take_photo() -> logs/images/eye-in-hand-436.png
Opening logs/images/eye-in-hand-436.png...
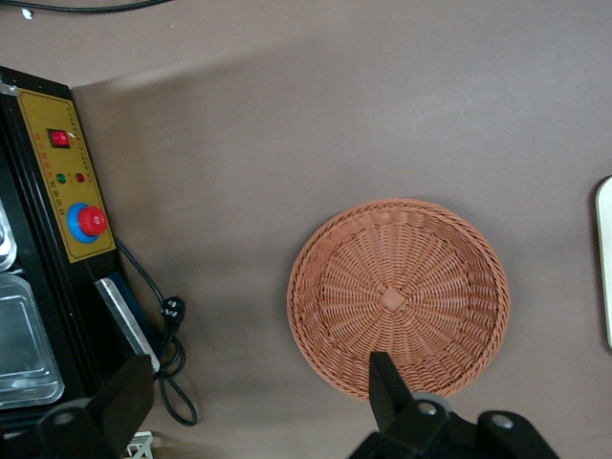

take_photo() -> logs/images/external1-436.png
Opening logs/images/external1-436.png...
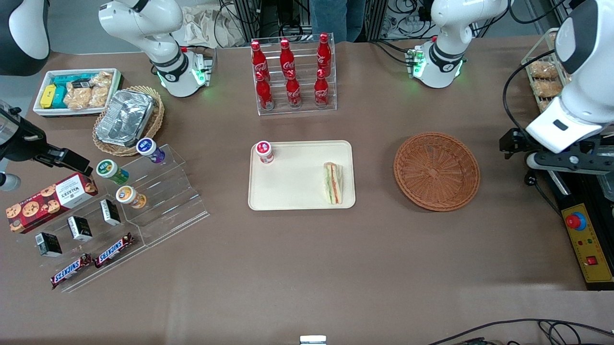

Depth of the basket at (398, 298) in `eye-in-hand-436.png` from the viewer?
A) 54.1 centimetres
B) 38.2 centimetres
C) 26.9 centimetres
A) 54.1 centimetres
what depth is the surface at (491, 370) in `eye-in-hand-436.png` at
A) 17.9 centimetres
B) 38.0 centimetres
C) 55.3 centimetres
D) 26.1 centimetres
C) 55.3 centimetres
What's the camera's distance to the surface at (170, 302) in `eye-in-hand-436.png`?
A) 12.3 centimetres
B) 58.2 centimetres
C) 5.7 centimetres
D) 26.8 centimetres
B) 58.2 centimetres
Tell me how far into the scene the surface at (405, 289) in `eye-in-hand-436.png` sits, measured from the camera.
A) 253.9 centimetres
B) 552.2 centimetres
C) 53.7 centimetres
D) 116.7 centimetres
C) 53.7 centimetres
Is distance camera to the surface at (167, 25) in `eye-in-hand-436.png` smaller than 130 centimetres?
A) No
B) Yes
B) Yes
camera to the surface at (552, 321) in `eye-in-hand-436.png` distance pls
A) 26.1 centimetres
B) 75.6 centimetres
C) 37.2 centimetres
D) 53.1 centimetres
D) 53.1 centimetres
